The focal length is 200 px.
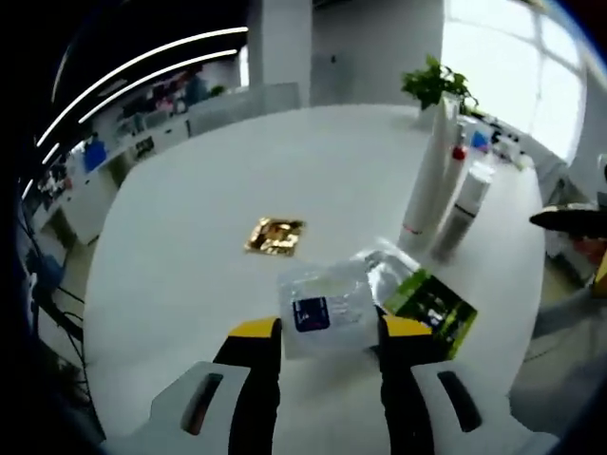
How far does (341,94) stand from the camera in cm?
246.9

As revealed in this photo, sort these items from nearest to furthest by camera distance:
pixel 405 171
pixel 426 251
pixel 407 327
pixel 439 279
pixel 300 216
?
1. pixel 407 327
2. pixel 439 279
3. pixel 426 251
4. pixel 300 216
5. pixel 405 171

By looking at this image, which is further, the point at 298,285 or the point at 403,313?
the point at 403,313

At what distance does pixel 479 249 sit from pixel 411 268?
0.134m

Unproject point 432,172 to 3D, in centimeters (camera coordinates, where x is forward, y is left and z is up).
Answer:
(15.5, -11.8, 5.3)

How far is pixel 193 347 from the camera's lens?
0.158 m

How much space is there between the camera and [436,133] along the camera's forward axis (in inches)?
5.09

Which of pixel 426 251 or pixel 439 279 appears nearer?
pixel 439 279

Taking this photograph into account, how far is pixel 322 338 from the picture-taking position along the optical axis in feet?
0.376

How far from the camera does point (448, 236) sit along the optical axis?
0.183 meters

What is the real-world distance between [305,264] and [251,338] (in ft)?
0.486

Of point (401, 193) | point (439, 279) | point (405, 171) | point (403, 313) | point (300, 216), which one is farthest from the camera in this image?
point (405, 171)

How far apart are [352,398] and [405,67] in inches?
109.19

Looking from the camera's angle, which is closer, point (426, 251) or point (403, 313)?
point (403, 313)

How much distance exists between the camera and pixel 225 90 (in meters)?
3.878

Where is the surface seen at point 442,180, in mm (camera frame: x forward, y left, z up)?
(160, -134, 47)

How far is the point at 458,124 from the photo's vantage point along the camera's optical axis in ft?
0.491

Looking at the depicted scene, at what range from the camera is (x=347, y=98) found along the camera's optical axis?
244.6cm

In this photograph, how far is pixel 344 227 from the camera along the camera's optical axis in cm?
26.8

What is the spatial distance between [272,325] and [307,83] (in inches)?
114.49

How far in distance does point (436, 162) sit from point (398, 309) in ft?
0.475

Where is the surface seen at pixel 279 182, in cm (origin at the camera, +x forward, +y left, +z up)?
(36.6, 4.5, 8.2)

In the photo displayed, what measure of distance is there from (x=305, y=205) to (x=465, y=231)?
0.226 meters
